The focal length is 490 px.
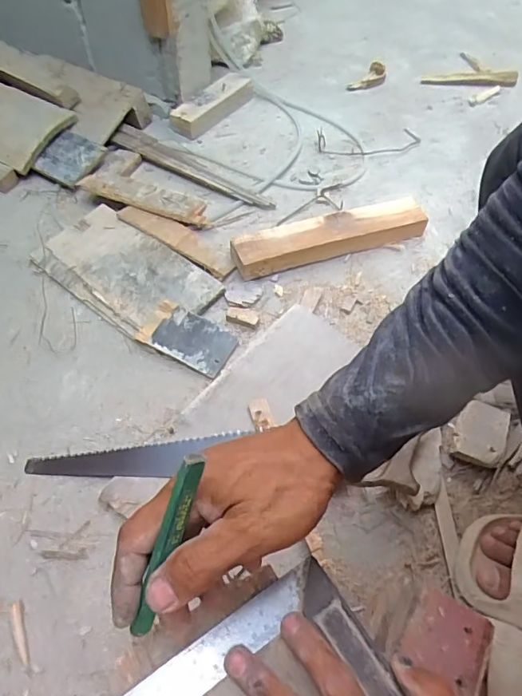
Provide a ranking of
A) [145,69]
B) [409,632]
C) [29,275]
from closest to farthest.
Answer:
[409,632] < [29,275] < [145,69]

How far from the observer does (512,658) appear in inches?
17.41

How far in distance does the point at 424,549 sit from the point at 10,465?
0.49 meters

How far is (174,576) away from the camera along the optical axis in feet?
0.85

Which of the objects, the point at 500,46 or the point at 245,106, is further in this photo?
the point at 500,46

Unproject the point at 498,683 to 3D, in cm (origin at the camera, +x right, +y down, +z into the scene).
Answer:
(21.1, 29.8, 43.4)

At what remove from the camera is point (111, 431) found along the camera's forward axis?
61.2cm

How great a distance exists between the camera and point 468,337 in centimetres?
27.7

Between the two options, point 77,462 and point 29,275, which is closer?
point 77,462

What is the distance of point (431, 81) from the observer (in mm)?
1071

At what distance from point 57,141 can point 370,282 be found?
630 mm

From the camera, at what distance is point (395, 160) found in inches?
36.39

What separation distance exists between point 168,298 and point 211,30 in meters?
0.65

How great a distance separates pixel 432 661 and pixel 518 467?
33.8 centimetres

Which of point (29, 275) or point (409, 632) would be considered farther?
point (29, 275)

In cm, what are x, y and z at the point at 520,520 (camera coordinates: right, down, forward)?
(28.6, 19.1, 54.1)

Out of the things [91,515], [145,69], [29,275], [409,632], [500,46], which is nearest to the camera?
[409,632]

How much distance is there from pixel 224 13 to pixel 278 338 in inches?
31.98

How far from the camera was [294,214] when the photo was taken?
32.25 inches

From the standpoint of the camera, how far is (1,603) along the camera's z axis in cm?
49.9

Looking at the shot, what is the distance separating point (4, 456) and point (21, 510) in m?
0.07

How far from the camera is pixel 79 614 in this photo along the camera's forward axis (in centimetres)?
49.8

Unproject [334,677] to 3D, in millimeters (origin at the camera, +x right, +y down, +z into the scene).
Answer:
(44, 197, 293)
